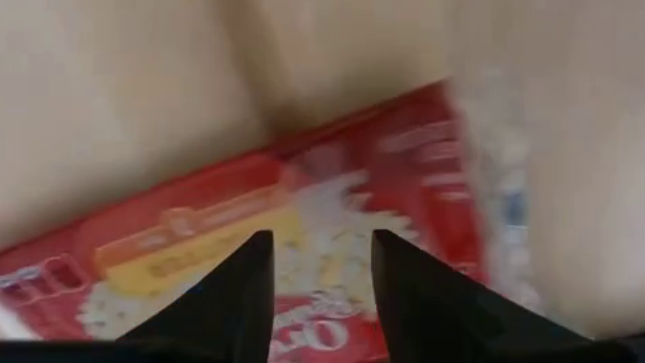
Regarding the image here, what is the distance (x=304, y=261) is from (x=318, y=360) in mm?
47

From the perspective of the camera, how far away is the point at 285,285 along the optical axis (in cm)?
13.7

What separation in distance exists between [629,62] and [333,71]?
0.078 meters

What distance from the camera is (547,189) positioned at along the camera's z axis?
14.4 cm

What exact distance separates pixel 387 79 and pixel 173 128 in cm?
6.0

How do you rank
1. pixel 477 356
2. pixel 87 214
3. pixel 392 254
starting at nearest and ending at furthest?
pixel 477 356, pixel 392 254, pixel 87 214

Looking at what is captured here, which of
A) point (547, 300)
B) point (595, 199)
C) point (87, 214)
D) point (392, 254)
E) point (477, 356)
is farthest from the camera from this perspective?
point (547, 300)

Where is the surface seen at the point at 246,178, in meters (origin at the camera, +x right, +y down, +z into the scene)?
(-0.020, -0.001, 0.116)

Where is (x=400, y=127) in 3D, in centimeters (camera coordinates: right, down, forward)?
(1.9, -1.3, 11.1)

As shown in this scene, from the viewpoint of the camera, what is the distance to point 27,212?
133 mm

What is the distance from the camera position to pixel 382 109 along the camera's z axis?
0.371 feet

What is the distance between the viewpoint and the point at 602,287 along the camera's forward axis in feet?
0.563

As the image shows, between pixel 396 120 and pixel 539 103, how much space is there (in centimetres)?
4.5

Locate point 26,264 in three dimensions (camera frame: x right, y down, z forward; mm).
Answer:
(-89, 25, 126)

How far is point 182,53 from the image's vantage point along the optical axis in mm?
109

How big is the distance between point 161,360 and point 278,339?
0.122 m

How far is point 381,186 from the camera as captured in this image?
119mm

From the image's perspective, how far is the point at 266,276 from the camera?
0.274 ft

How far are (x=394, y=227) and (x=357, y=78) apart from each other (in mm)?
42

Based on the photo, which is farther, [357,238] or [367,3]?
[357,238]

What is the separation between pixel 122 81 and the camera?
0.112 metres

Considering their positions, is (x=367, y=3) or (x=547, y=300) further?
(x=547, y=300)
